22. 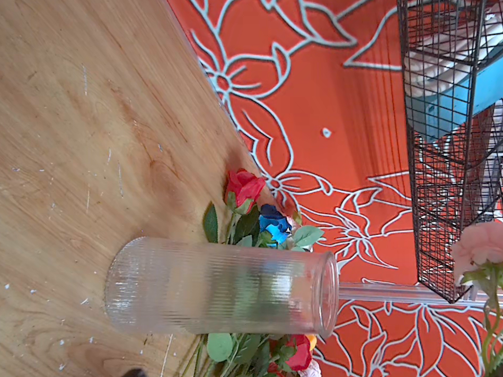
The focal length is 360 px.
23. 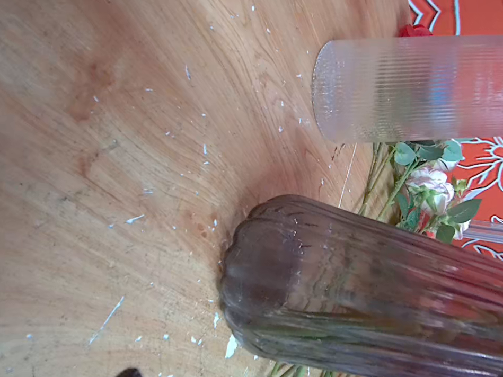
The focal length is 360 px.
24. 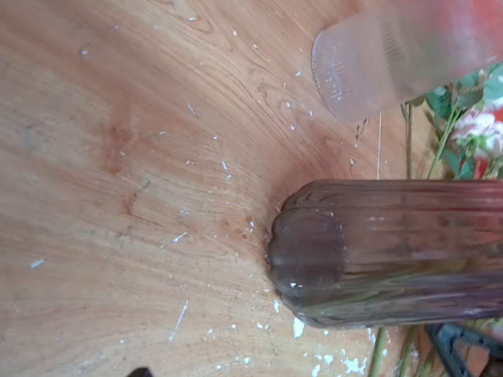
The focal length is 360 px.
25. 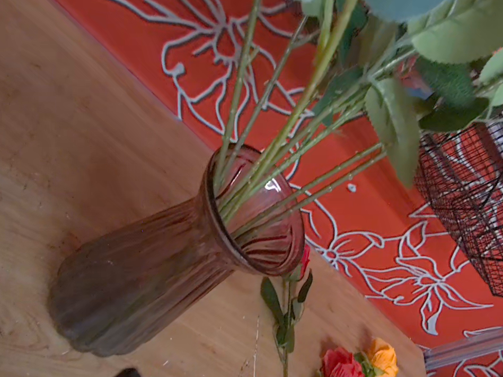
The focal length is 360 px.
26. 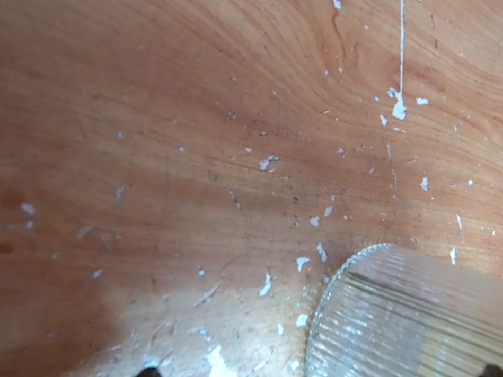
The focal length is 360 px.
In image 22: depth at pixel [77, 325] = 33.2cm.
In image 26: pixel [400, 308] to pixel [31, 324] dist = 11.3cm.
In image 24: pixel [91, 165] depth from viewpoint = 19.8cm.
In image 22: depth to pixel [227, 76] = 53.4cm.
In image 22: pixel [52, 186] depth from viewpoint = 31.6cm.
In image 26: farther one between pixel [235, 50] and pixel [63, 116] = Pixel [235, 50].
